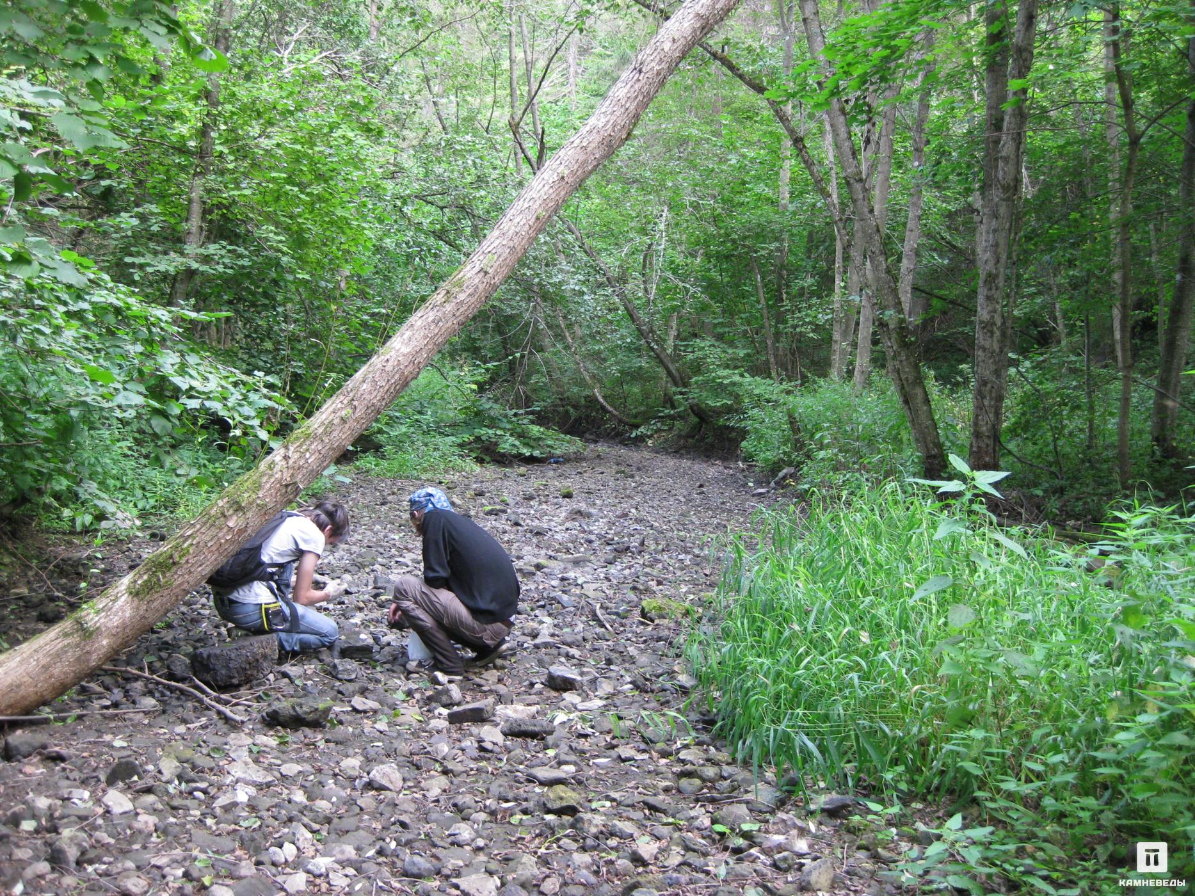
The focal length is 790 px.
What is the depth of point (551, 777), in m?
3.508
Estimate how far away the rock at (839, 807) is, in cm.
319.5
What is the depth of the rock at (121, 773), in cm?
301.8
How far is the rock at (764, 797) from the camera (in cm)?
334.0
